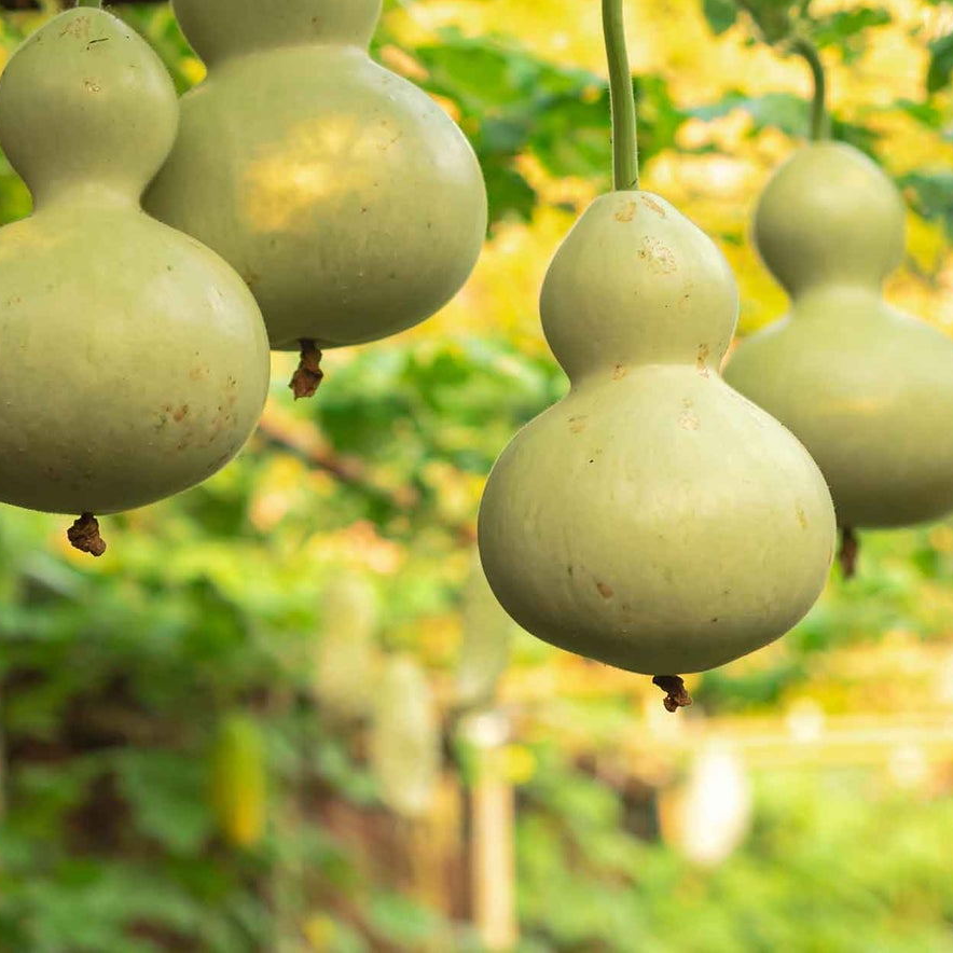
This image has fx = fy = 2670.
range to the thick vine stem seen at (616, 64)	109.6 centimetres
